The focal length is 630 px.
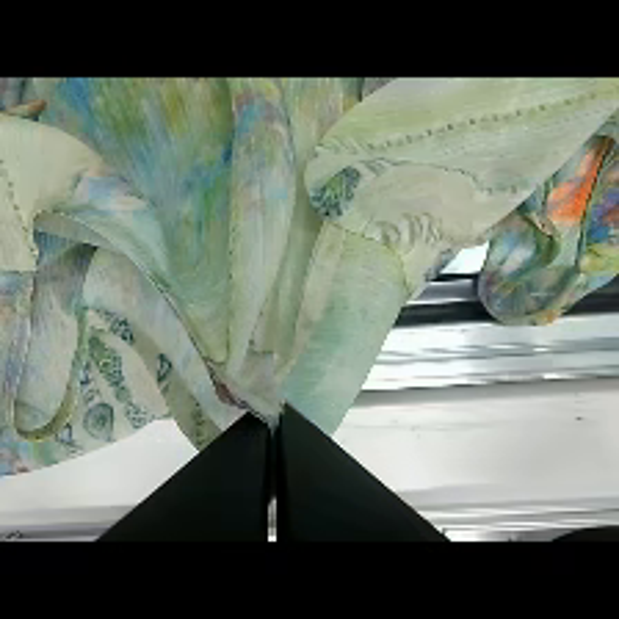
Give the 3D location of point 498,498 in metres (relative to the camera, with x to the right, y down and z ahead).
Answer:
(0.139, 0.095, 0.385)

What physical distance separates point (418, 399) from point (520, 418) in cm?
6.0

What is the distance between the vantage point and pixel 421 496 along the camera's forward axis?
38.6cm

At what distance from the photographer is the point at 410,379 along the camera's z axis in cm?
35.5

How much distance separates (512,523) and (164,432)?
22.0 cm

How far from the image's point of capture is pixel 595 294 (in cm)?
33.5

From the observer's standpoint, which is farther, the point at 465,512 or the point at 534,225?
the point at 465,512

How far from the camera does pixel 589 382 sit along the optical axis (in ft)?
1.157

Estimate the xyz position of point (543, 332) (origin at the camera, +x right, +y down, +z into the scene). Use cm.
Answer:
(14.8, -0.5, 34.3)

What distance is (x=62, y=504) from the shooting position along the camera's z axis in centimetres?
39.7

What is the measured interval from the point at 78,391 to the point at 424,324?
0.194m

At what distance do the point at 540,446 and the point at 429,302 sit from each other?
11.4 cm

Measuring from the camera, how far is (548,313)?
1.073 ft

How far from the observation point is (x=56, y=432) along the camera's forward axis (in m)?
0.368

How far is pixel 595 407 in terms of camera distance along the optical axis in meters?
0.358

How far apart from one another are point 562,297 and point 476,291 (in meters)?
0.041

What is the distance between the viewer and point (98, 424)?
14.51 inches

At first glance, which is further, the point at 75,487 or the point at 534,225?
the point at 75,487

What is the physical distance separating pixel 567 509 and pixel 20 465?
0.332m

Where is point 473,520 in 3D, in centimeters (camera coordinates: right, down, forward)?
(12.6, 11.1, 39.2)
